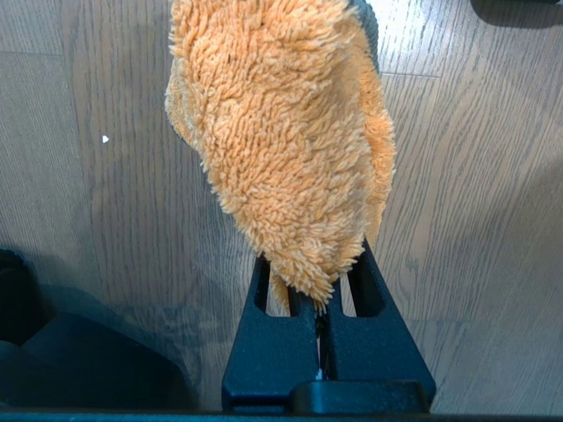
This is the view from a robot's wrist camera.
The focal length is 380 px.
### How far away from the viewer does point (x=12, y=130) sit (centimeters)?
39.8 centimeters.

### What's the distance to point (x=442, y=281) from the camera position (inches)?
19.7 inches.

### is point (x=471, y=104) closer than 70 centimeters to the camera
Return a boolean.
True

